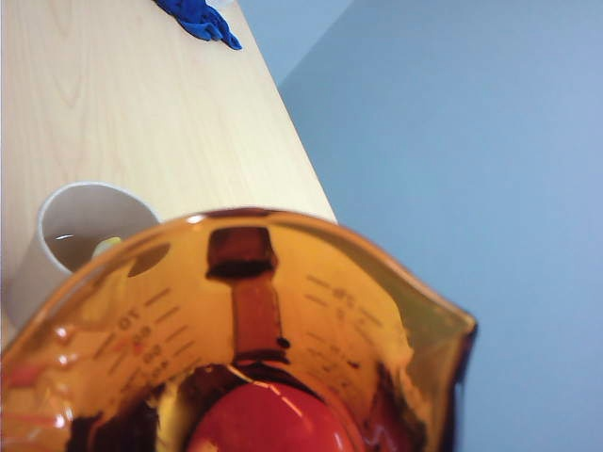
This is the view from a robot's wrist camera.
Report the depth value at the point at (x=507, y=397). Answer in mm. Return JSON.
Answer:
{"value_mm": 1464}
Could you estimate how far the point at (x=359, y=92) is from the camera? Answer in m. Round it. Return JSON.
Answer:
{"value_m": 2.05}
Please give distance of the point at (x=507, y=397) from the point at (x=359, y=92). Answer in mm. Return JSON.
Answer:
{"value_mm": 1421}
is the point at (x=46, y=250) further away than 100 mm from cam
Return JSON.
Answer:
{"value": true}
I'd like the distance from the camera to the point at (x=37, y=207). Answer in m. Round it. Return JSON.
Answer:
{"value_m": 0.34}
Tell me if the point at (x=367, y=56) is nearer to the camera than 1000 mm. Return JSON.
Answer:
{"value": false}
